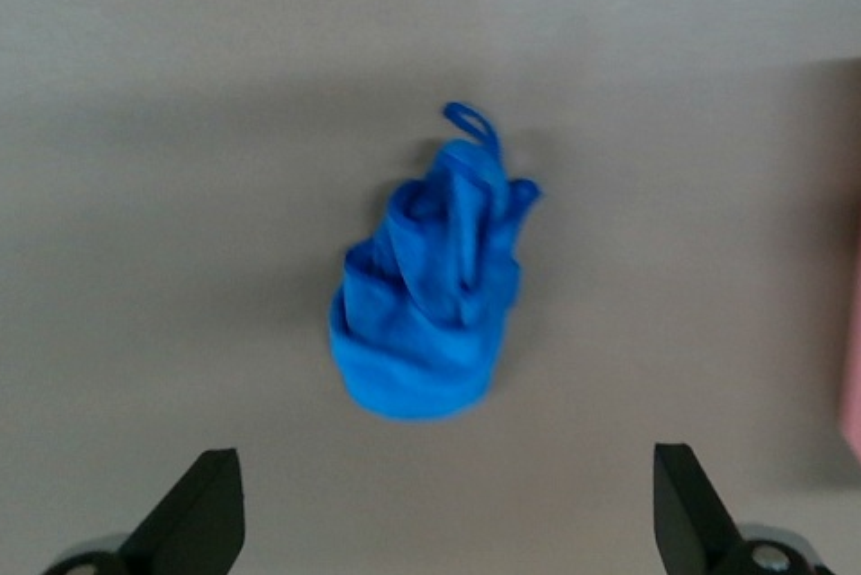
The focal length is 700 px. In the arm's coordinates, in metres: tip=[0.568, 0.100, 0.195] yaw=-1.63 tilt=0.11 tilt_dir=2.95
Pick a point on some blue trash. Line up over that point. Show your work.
Blue trash: at (427, 292)
Spot straight below the gripper: (471, 261)
Gap right in the image: about -0.021 m
Gap up in the image: about -0.016 m
Image right, in the arm's axes = (cos(yaw), sin(yaw)) = (cos(-1.63), sin(-1.63)) = (-0.059, -0.998)
Image up, in the arm's axes = (-sin(yaw), cos(yaw)) = (0.998, -0.059)
Move = gap right * image right + gap up * image up = -0.021 * (-0.059, -0.998) + (-0.016) * (0.998, -0.059) = (-0.015, 0.022) m
Goal = tip + move = (0.568, 0.100) + (-0.015, 0.022) = (0.553, 0.122) m
Distance to move = sqrt((-0.015)^2 + 0.022^2) = 0.027 m
Lined up before the move (within 0.02 m)? 0.027 >= 0.02, so no
